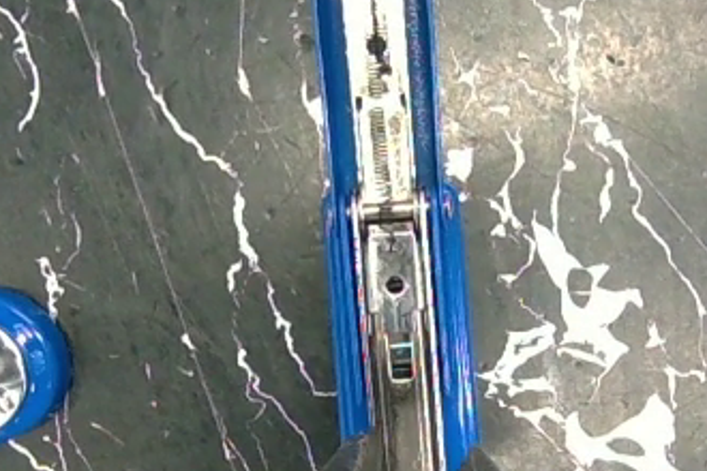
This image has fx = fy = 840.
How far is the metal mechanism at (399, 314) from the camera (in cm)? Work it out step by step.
Actual span ≈ 1.7 cm
Opposite edges: (358, 318), (435, 312)
Span in the image = √((435 − 358)² + (318 − 312)²) = 77 px
Depth = focal length × actual span ÷ span in the image = 840 × 1.7 ÷ 77 = 18.5 cm
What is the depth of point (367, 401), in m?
0.181
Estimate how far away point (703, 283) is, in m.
0.205
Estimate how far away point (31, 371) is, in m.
0.199
